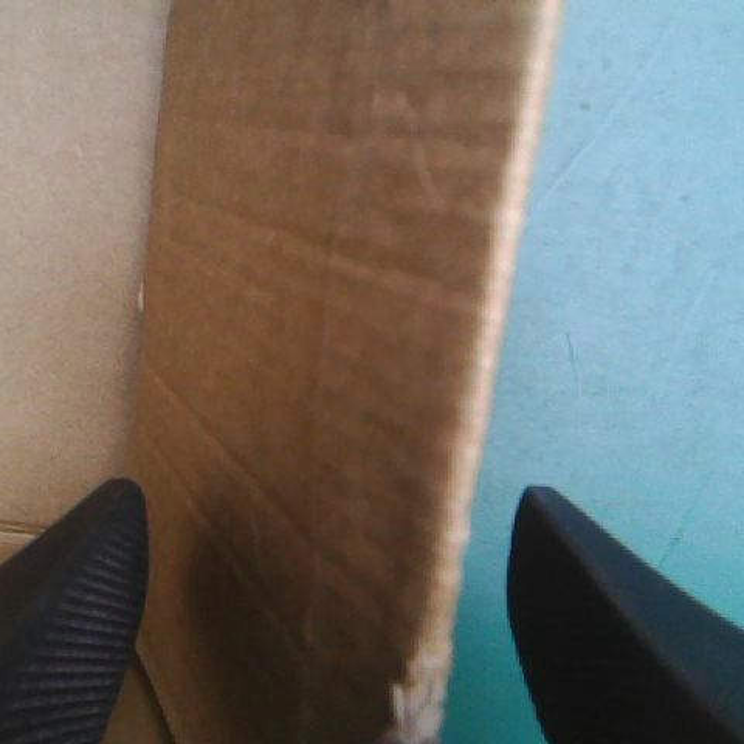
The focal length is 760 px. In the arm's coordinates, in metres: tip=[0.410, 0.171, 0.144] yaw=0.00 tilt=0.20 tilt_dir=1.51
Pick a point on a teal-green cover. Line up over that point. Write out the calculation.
Teal-green cover: pixel (679, 233)
Where the gripper would land: (323, 440)
Gap right in the picture ≈ 0.078 m
Gap up in the picture ≈ 0.048 m
Picture right, in the arm's axes = (cos(yaw), sin(yaw)) = (cos(0.00), sin(0.00)) = (1.000, 0.000)
Picture up, in the arm's axes = (-sin(yaw), cos(yaw)) = (0.000, 1.000)
Move = gap right × picture right + gap up × picture up = 0.078 × (1.000, 0.000) + 0.048 × (0.000, 1.000) = (0.078, 0.048) m
Target = tip + move = (0.410, 0.171) + (0.078, 0.048) = (0.488, 0.219) m
Distance to move = √(0.078² + 0.048²) = 0.092 m
Lined up before moving (within 0.02 m)? 0.092 ≥ 0.02, so no
